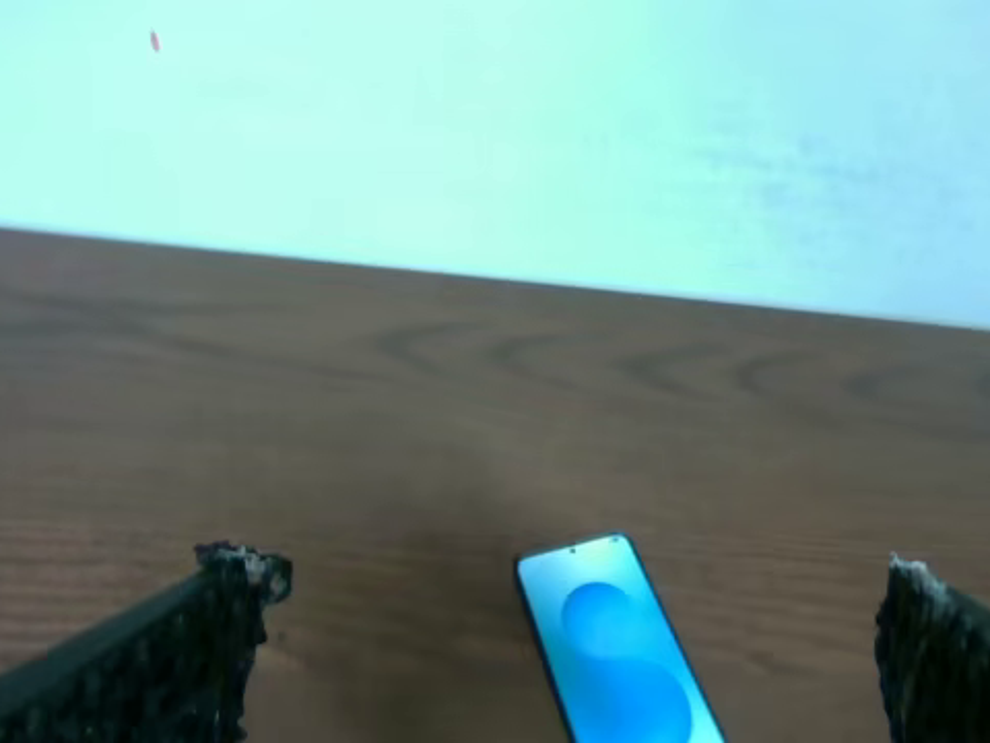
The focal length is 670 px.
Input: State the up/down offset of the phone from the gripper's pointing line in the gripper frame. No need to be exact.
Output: Down: 23 cm
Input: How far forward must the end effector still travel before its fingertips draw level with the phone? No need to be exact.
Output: 18 cm
